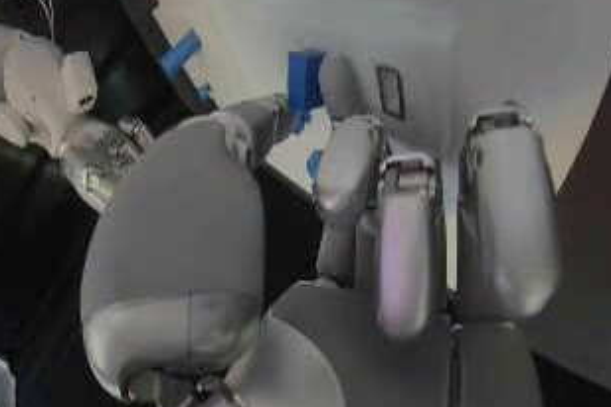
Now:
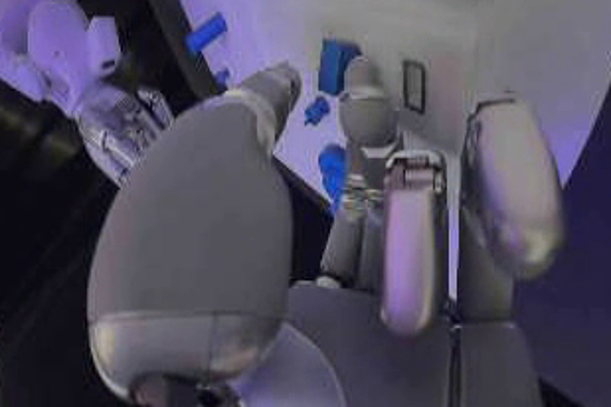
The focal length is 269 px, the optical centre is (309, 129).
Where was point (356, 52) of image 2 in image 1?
[326, 60]
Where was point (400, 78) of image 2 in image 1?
[375, 83]
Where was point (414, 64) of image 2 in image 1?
[387, 69]
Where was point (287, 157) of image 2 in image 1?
[278, 163]
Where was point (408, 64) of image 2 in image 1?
[381, 69]
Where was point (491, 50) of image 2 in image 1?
[472, 47]
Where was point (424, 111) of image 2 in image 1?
[404, 116]
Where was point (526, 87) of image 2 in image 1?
[515, 84]
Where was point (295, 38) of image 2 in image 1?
[267, 49]
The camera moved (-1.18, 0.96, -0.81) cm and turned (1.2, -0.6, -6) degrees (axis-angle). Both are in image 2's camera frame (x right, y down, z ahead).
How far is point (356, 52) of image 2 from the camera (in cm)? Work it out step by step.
Match in image 1: (326, 60)
Lens distortion: too large to triangulate
Estimated depth ~ 13.9 cm
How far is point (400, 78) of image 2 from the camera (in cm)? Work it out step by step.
Match in image 1: (375, 83)
Lens distortion: too large to triangulate
Estimated depth ~ 12.8 cm
